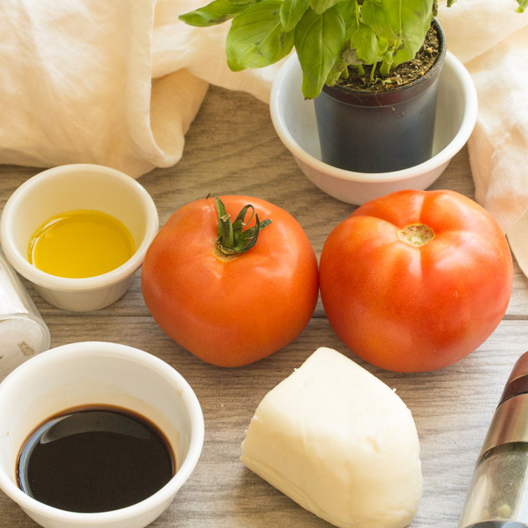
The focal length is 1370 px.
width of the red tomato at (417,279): 83 millimetres
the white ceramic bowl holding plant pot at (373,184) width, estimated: 92 millimetres
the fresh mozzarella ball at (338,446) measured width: 78 millimetres
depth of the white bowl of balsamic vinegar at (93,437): 589 millimetres
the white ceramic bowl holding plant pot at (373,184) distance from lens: 641 millimetres
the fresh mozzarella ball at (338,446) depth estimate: 554 millimetres
